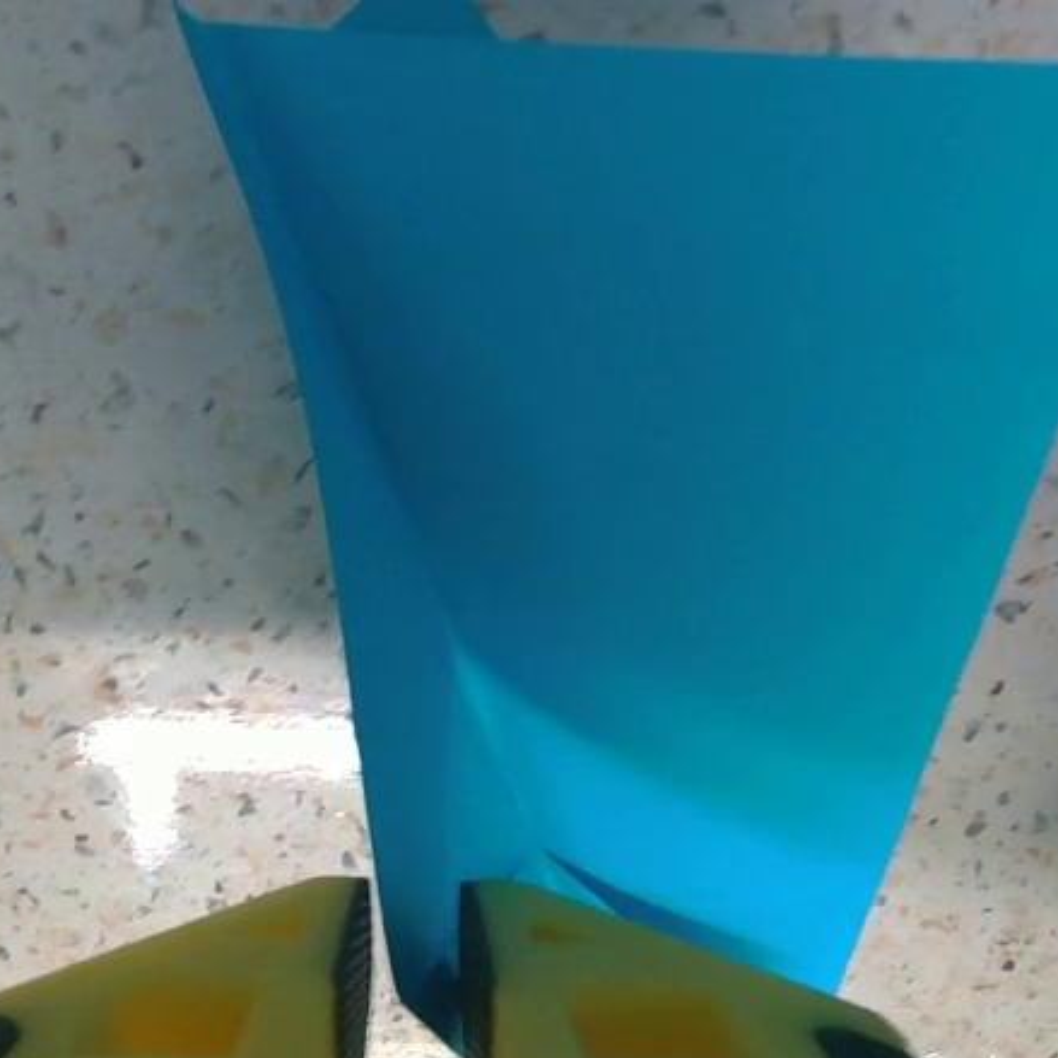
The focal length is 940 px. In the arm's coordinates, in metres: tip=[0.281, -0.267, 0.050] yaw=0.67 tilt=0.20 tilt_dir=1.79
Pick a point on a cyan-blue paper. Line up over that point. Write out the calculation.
Cyan-blue paper: pixel (688, 348)
Going straight down, the gripper lands at: (414, 914)
Gap right in the image ≈ 0.037 m
Gap up in the image ≈ 0.053 m
Image right, in the arm's axes = (cos(yaw), sin(yaw)) = (cos(0.67), sin(0.67)) = (0.784, 0.621)
Image up, in the arm's axes = (-sin(yaw), cos(yaw)) = (-0.621, 0.784)
Move = gap right × image right + gap up × image up = 0.037 × (0.784, 0.621) + 0.053 × (-0.621, 0.784) = (-0.004, 0.065) m
Goal = tip + move = (0.281, -0.267) + (-0.004, 0.065) = (0.277, -0.202) m
Distance to move = √((-0.004)² + 0.065²) = 0.065 m
Lined up before moving (within 0.02 m)? 0.065 ≥ 0.02, so no
